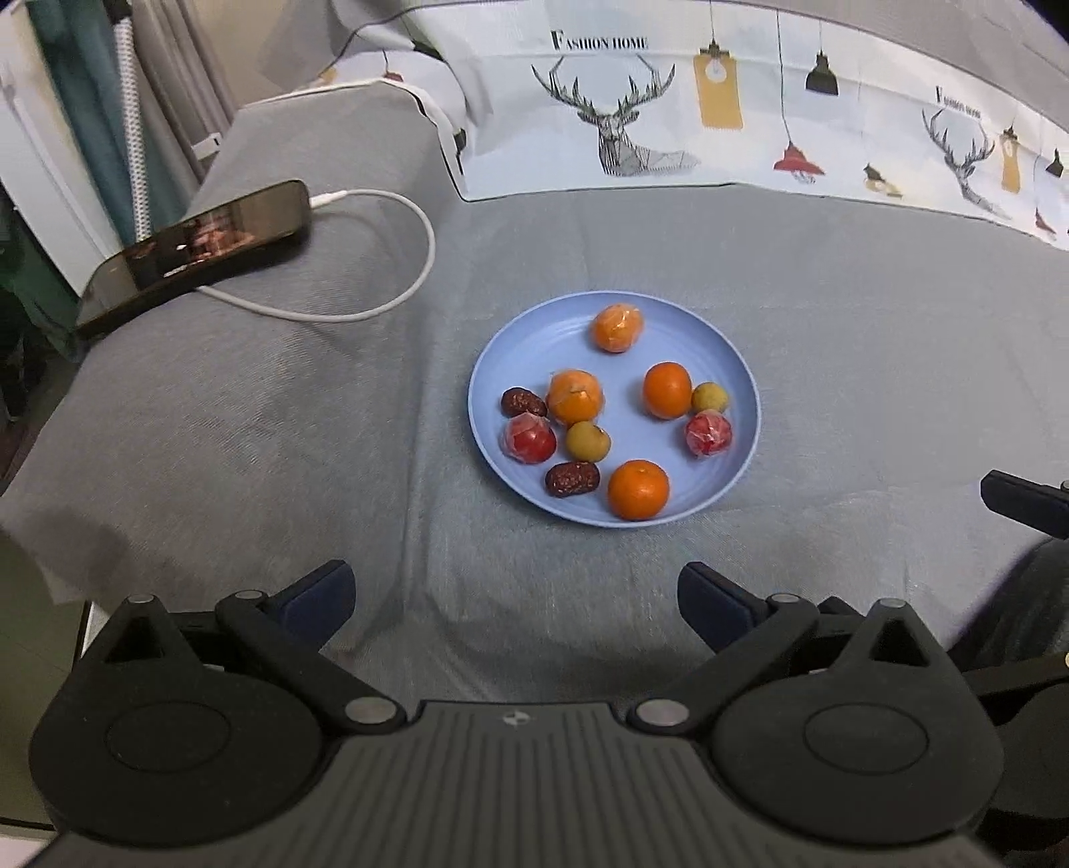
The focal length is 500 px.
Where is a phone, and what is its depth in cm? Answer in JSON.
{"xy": [194, 250], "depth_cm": 22.8}
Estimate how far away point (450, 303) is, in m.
0.432
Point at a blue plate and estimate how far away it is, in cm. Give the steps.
Pixel: (521, 337)
Endpoints: (466, 409), (761, 409)
Apparent size = 761 − 466 = 295 px
Physical size ≈ 20.3 cm
Distance = focal length × physical size ÷ apparent size = 500 × 20.3 ÷ 295 = 34.4 cm
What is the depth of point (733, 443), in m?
0.315
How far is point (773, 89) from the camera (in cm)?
49.2
